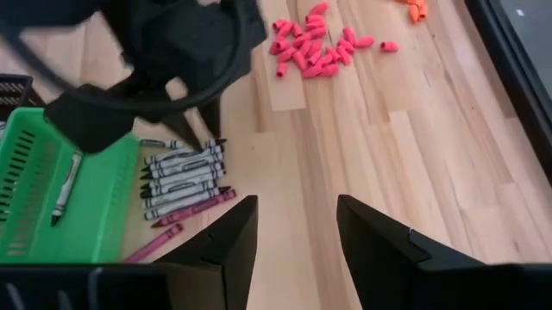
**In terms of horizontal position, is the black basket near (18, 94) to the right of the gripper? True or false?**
false

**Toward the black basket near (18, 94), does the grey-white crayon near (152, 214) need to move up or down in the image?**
up

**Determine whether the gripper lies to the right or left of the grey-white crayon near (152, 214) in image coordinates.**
right

